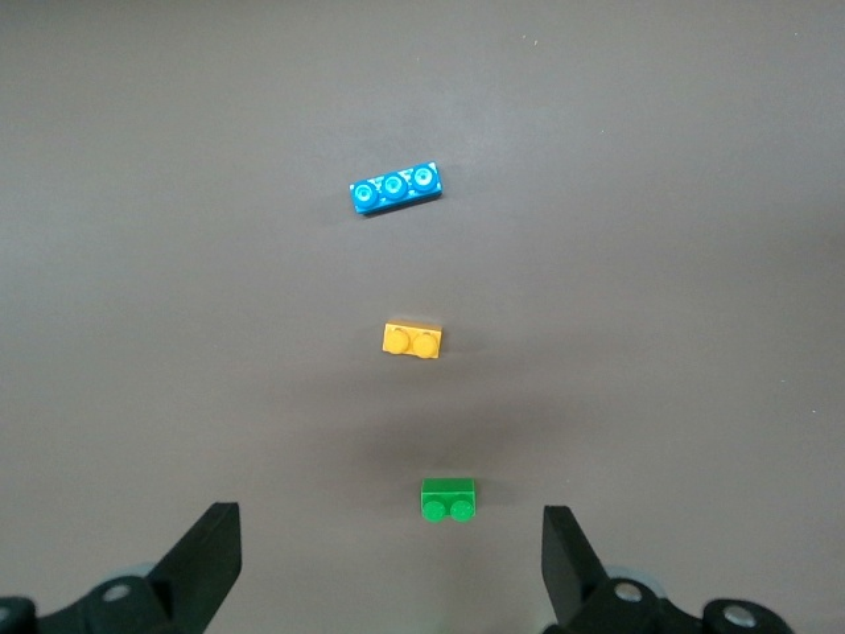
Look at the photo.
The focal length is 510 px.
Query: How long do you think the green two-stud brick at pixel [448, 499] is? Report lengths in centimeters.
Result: Estimated 6.5cm.
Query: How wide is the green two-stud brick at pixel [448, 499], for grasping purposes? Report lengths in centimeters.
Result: That'd be about 4.4cm.
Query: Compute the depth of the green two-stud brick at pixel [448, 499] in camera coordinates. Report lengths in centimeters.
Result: It's about 59.5cm away.
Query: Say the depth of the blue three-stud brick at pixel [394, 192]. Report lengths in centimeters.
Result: That's 53.4cm.
